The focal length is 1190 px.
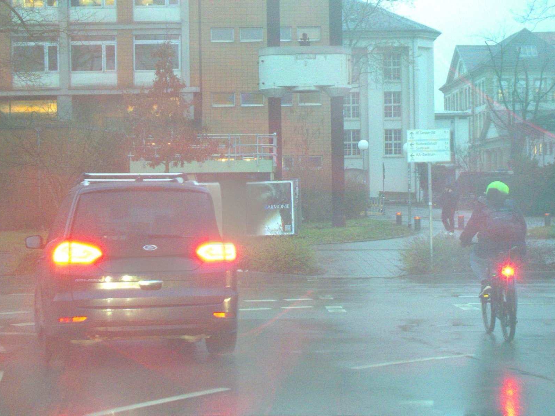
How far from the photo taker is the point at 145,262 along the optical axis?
10.4 meters

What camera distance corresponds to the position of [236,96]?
219 feet

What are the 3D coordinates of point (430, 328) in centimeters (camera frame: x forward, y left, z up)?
(1222, -158, -123)

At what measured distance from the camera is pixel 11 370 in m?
10.2

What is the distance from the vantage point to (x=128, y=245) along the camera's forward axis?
33.8ft

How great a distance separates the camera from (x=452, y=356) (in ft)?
39.3

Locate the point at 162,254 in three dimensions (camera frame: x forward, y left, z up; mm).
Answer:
(10433, 1007, -411)

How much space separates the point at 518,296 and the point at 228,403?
338 centimetres

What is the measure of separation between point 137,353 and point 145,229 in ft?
3.51

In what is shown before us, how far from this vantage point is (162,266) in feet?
34.3

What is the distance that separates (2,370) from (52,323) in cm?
57

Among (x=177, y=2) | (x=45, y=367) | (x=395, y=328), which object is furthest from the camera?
(x=177, y=2)

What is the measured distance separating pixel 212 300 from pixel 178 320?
0.34 meters

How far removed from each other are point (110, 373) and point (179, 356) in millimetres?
609

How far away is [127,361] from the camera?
10.3 m

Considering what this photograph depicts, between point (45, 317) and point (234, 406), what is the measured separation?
1.83 metres

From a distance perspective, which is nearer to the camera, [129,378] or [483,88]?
[129,378]

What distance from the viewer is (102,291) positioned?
33.9 feet

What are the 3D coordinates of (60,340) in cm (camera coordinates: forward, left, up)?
(1023, 187, -113)

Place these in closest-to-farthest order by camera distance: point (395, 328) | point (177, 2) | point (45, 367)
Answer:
point (45, 367) < point (395, 328) < point (177, 2)

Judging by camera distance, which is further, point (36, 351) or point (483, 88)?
point (483, 88)

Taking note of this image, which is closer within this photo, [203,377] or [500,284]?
[203,377]

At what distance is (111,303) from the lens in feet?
33.7
